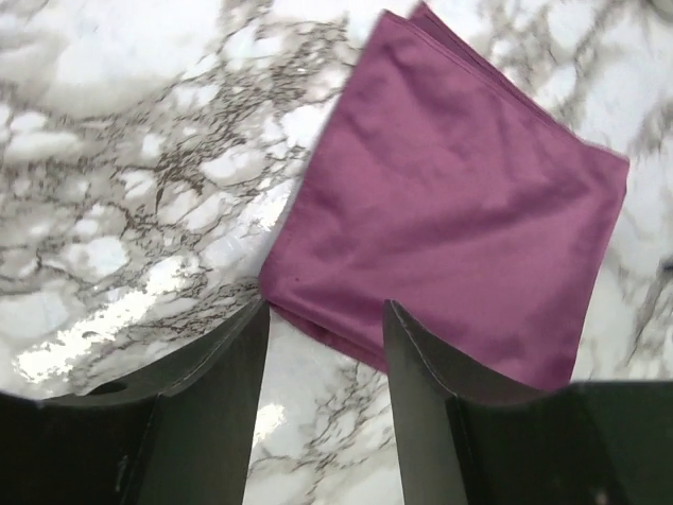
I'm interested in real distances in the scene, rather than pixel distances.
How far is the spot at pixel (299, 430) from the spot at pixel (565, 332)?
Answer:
22.3 centimeters
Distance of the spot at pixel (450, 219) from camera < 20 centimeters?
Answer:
No
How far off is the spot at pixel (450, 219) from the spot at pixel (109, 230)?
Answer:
22.4 centimeters
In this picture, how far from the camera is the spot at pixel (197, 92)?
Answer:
25.6 centimeters
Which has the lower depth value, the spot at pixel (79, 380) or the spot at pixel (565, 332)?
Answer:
The spot at pixel (79, 380)
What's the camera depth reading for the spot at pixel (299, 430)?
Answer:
25.3 centimeters
